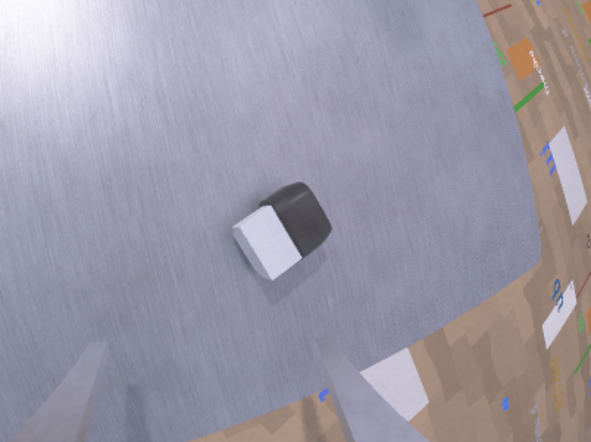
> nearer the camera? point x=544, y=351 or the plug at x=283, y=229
the plug at x=283, y=229
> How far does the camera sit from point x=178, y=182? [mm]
152 mm
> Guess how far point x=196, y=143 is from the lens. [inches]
6.1 in
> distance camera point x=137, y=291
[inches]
5.7 in
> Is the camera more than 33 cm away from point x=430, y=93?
no
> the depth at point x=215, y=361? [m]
0.157 m
